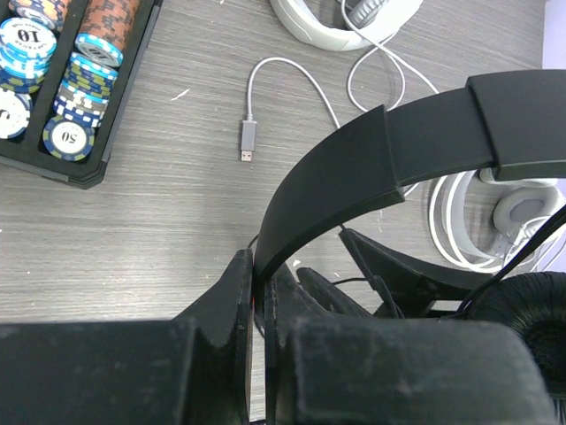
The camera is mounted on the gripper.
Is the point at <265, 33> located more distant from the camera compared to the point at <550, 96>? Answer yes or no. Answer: yes
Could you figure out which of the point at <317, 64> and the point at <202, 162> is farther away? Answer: point at <317, 64>
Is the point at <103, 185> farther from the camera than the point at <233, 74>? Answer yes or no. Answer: no
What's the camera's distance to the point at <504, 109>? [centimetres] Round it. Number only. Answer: 8
